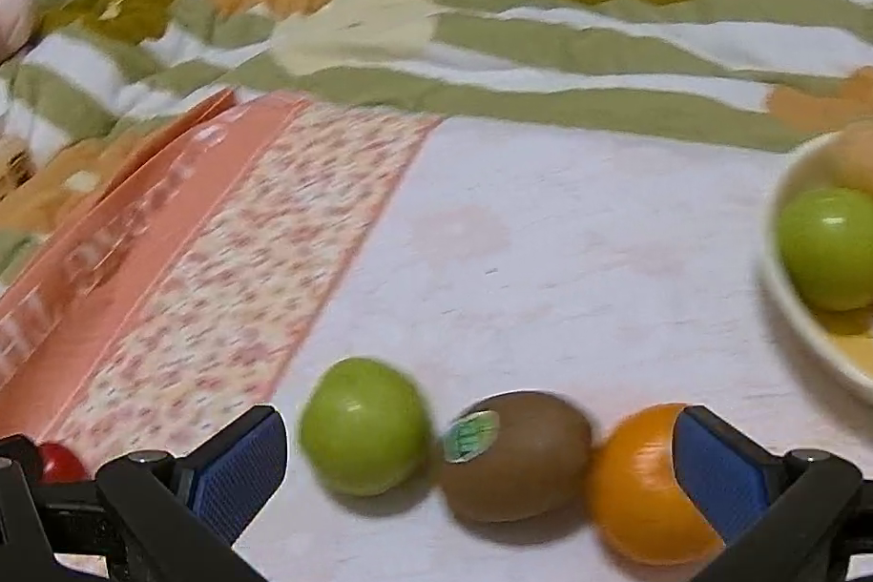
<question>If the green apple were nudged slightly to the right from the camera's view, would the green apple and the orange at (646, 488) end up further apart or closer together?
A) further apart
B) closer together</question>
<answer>B</answer>
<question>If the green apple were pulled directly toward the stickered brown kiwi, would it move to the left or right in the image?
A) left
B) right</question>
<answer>B</answer>
